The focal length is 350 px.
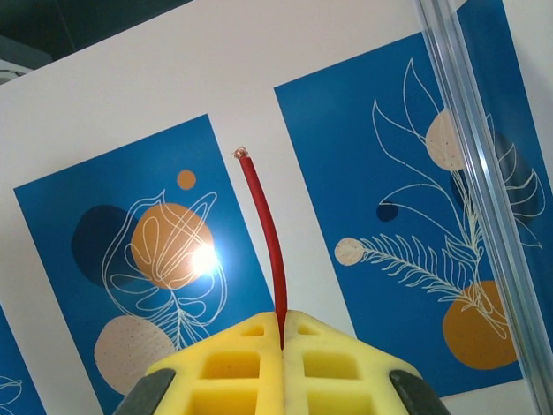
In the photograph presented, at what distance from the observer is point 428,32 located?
0.54 m

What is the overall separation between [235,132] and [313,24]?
218mm

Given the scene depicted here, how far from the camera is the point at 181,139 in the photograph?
2.027 ft

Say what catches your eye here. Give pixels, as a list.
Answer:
- red wire (272, 234)

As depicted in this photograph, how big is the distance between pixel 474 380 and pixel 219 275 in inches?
19.38

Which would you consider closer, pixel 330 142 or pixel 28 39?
pixel 330 142

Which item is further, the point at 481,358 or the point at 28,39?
the point at 28,39

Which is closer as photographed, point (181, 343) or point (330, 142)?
point (330, 142)

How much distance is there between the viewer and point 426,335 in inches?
23.94

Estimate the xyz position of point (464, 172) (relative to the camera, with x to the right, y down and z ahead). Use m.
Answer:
(0.309, -0.057, 0.567)

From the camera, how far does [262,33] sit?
1.901 feet

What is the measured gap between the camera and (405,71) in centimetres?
55.9

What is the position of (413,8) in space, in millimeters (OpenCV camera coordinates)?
(218, -317, 546)

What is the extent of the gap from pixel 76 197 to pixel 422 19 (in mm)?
679

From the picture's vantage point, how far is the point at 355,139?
1.908 ft

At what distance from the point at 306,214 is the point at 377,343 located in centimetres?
26.7

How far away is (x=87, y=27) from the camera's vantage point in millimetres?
2997

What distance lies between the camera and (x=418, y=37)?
550 mm
